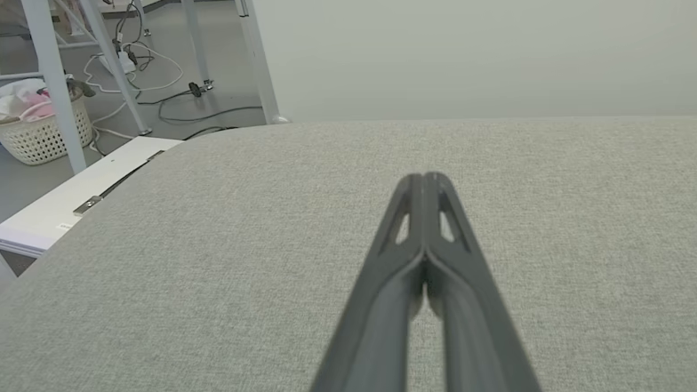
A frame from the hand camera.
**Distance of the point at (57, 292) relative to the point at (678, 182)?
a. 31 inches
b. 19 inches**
b. 19 inches

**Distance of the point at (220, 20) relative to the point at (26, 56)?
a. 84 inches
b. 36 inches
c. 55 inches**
b. 36 inches

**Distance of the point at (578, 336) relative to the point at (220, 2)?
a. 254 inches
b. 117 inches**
b. 117 inches

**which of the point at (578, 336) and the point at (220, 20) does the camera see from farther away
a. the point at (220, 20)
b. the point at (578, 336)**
a. the point at (220, 20)

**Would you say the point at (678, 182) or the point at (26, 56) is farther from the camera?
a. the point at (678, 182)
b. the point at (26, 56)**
b. the point at (26, 56)

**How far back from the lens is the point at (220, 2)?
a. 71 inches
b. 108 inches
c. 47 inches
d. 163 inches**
b. 108 inches

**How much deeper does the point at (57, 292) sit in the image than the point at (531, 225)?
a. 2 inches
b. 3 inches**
a. 2 inches

